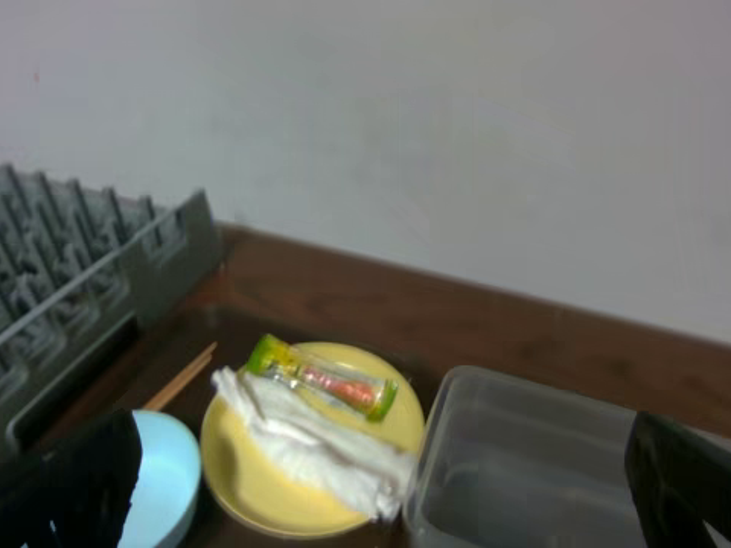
Question: Please tell me the depth of point column 507, row 186 as seen from the camera.
Answer: 52.3cm

Question: What's the camera's distance to point column 358, row 510?
Answer: 35.1cm

Question: What's the camera depth reading for point column 366, row 271?
Answer: 62.3cm

Question: the depth at point column 661, row 99?
Answer: 42.7cm

Question: How far away from the viewer does point column 460, row 320 sit?
Answer: 55.7cm

Question: Which of point column 635, row 305 and point column 212, row 478 is at the greater distance from the camera?
Answer: Point column 635, row 305

